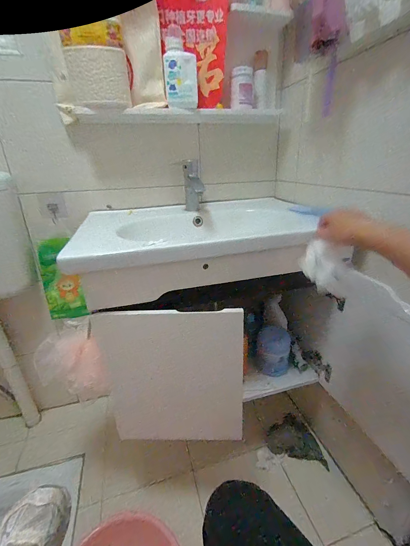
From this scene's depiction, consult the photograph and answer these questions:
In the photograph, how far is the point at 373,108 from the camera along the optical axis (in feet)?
1.995

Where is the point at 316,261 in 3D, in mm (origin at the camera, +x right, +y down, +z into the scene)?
(200, -21, 471)

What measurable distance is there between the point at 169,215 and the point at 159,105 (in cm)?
30.0

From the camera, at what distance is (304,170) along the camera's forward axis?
84.9 centimetres

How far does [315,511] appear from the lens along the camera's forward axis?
0.793 m

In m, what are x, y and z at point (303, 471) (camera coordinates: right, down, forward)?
(0.330, 0.669, 0.883)

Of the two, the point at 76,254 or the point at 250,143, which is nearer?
the point at 76,254

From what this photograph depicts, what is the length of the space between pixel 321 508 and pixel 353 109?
1124mm

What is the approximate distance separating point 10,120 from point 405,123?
3.260 ft

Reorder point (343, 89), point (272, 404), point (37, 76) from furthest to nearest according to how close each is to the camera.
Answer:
point (272, 404) → point (37, 76) → point (343, 89)

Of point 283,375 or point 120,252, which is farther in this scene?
point 283,375

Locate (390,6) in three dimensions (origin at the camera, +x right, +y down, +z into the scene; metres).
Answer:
(0.324, -0.467, 0.460)

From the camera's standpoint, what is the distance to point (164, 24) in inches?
26.67

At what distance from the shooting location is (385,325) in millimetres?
642

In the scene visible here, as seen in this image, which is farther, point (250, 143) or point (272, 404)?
point (272, 404)

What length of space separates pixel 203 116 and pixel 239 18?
260mm

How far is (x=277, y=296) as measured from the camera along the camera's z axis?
0.879 m

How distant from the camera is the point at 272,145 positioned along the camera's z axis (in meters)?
0.932

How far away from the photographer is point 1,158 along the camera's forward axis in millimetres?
755

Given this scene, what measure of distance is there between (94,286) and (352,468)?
0.980 m

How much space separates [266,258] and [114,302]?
1.091 ft

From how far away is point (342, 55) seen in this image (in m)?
0.574

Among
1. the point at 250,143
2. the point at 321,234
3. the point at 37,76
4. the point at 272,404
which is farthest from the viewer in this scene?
the point at 272,404
